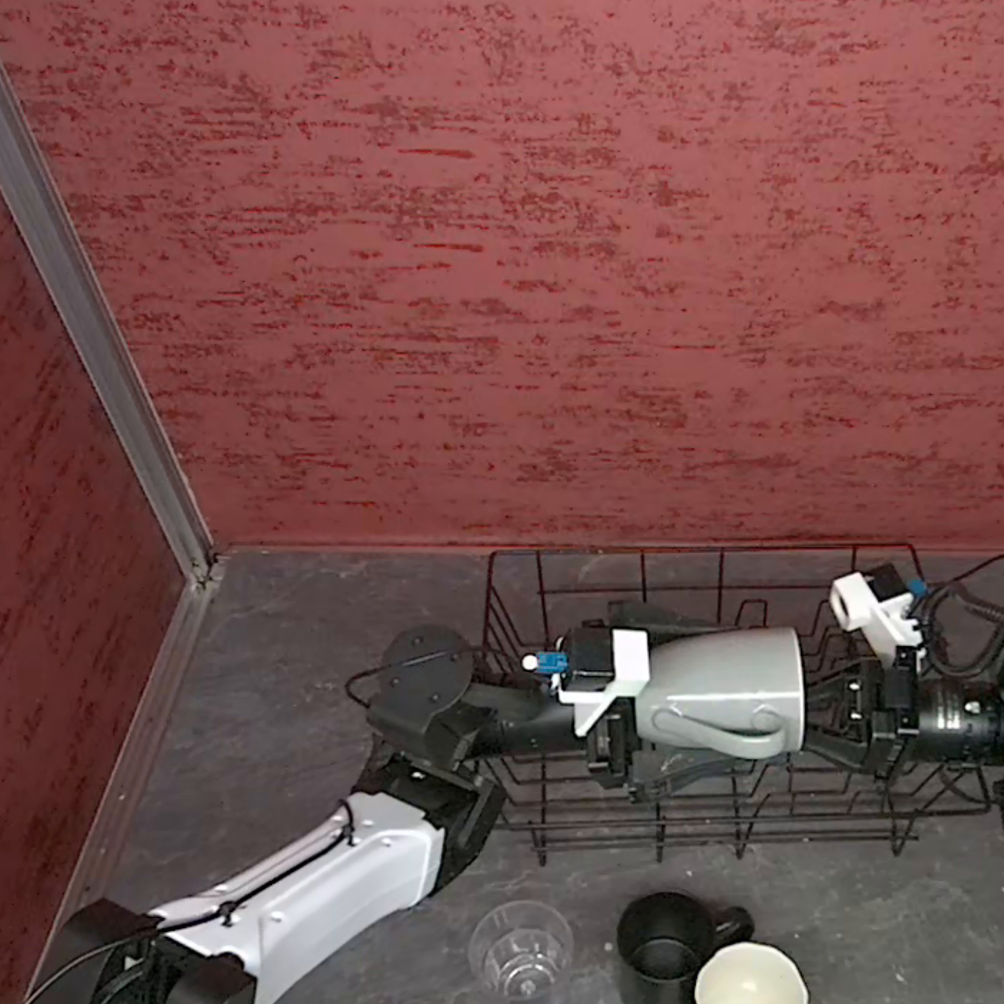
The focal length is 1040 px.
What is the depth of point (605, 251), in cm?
96.8
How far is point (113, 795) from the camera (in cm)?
107.9
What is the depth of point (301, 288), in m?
1.01
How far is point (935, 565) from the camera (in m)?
1.31
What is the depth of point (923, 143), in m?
0.89
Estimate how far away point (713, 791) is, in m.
1.03
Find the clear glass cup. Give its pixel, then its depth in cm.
(522, 954), 91.5 cm
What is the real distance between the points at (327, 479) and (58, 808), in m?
0.45
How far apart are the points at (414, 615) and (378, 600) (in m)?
0.05
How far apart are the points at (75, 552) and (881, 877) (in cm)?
84.3
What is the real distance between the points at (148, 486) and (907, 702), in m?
0.91
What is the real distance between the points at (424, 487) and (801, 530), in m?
0.45
